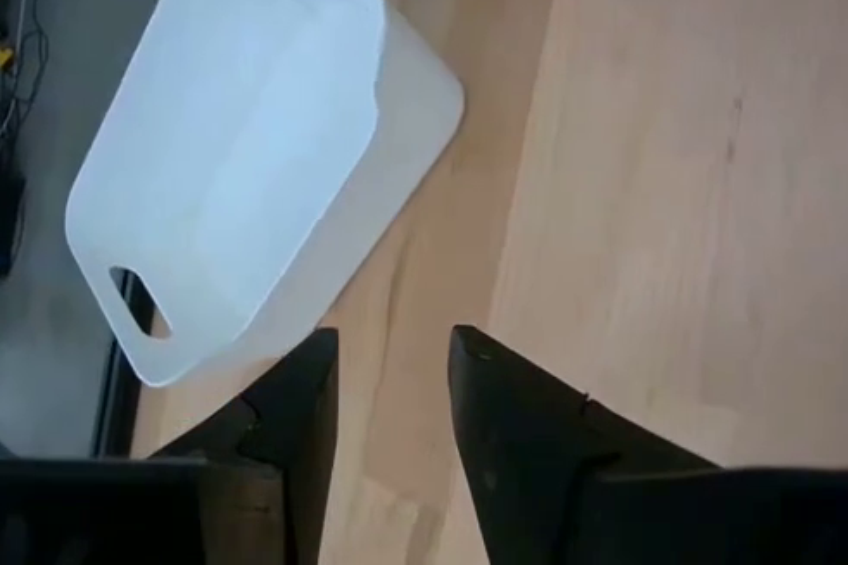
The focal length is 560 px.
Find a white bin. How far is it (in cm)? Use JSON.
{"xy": [278, 126], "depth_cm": 32.9}
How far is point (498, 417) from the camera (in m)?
0.08
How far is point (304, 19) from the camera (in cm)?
31.3
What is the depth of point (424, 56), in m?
0.22
